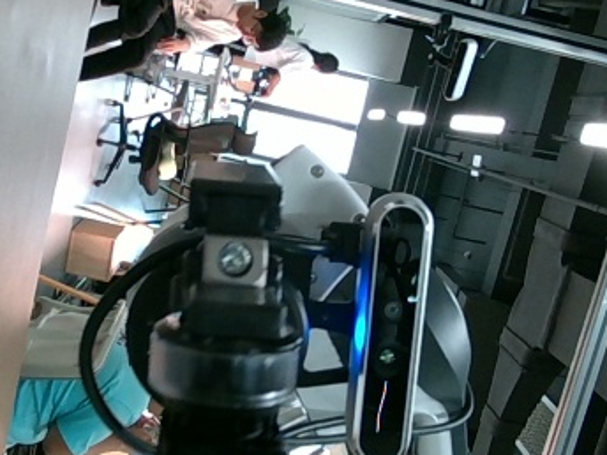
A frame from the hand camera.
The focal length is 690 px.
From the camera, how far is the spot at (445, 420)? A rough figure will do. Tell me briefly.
The depth is 524 mm.
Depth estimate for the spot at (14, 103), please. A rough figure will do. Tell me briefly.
About 990 mm.
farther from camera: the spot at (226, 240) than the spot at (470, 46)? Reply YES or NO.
NO
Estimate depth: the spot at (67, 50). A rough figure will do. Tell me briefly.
I'd say 1188 mm.
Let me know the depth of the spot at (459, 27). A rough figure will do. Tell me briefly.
1304 mm, roughly.
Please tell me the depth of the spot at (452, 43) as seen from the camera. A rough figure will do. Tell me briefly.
Somewhere near 1363 mm.
